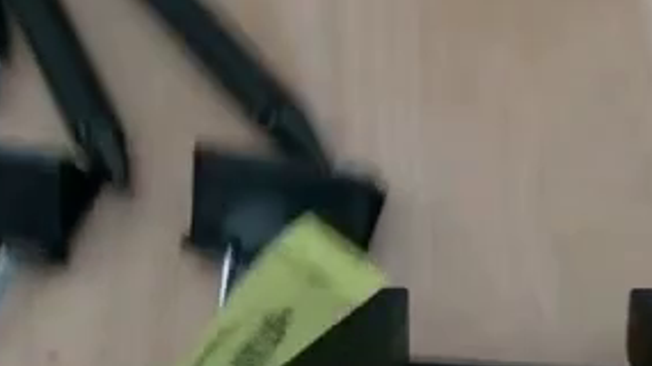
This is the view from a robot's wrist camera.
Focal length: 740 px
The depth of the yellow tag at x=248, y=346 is 12 cm.
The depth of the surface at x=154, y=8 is 16 cm.
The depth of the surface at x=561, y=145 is 13 cm.
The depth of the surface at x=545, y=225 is 12 cm.
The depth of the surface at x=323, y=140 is 14 cm.
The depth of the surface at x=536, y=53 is 14 cm.
